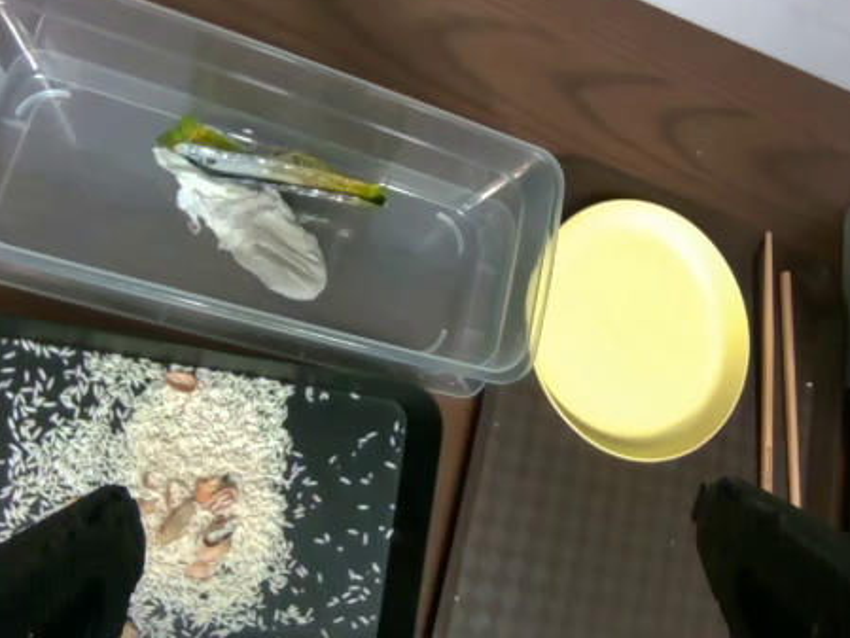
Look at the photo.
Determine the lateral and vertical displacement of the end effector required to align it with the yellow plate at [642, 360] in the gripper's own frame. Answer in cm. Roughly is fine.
17cm right, 17cm down.
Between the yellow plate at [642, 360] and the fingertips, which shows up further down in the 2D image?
The fingertips.
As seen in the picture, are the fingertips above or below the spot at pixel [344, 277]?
Below.
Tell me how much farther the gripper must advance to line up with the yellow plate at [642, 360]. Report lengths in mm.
Roughly 314mm.
